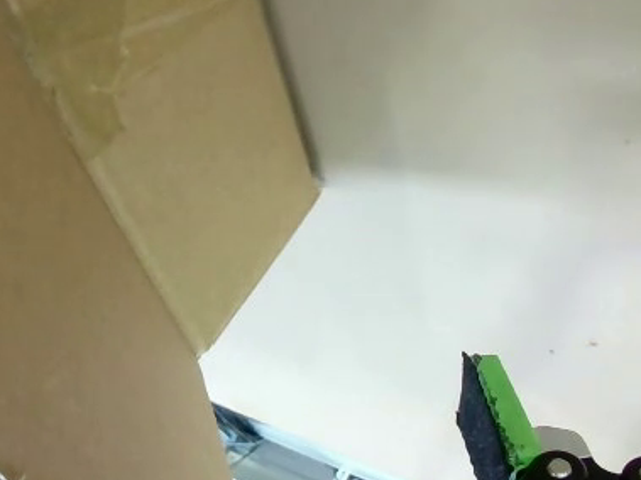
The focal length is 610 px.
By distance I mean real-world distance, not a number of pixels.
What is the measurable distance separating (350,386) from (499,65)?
0.303m

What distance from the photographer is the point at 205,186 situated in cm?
21.6

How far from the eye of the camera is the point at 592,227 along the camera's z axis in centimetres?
23.7

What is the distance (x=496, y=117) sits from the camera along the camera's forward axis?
22.4 centimetres

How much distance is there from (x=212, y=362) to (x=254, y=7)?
401 mm

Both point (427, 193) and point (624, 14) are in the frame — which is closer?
point (624, 14)

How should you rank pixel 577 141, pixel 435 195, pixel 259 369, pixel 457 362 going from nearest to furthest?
pixel 577 141 → pixel 435 195 → pixel 457 362 → pixel 259 369

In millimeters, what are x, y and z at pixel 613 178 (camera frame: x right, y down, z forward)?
(112, -23, 216)

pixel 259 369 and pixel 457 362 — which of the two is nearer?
pixel 457 362

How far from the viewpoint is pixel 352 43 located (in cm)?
23.0

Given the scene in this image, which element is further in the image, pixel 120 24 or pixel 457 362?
pixel 457 362

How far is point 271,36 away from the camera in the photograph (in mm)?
246

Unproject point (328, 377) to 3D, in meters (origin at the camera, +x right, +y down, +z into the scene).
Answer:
(0.007, 0.105, 0.463)

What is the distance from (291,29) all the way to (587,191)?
0.439ft

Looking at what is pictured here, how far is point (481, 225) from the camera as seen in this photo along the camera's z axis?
27.0 centimetres

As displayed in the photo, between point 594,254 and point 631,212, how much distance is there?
0.101ft

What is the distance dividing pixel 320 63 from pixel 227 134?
0.053 m

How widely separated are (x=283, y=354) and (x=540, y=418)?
7.86 inches

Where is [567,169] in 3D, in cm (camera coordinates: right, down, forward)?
(9.5, -2.7, 22.4)

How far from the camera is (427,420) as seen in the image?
43.4 centimetres

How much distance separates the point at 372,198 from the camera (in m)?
0.290

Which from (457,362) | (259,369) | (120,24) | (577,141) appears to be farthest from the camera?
(259,369)

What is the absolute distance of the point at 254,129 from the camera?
240 millimetres
